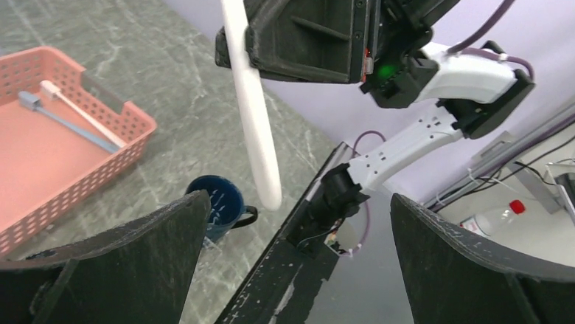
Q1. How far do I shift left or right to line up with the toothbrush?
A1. left 0.019 meters

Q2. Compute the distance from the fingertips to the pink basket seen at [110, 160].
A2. 0.398 meters

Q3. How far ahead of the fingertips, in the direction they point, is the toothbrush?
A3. 0.020 meters

